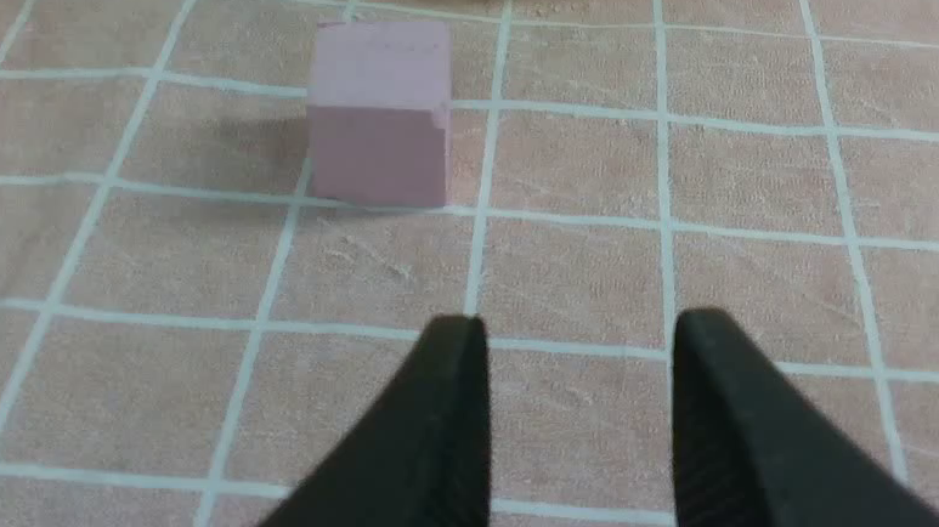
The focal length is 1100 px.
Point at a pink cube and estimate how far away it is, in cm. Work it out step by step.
Location: (379, 91)
Edges: (379, 22), (379, 204)
Span in the image = 204 − 22 = 182 px
Actual span ≈ 4.8 cm
Depth = focal length × actual span / span in the image = 1100 × 4.8 / 182 = 29.0 cm
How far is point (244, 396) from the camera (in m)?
0.245
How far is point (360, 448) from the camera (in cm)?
8.8
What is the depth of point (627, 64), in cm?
33.6
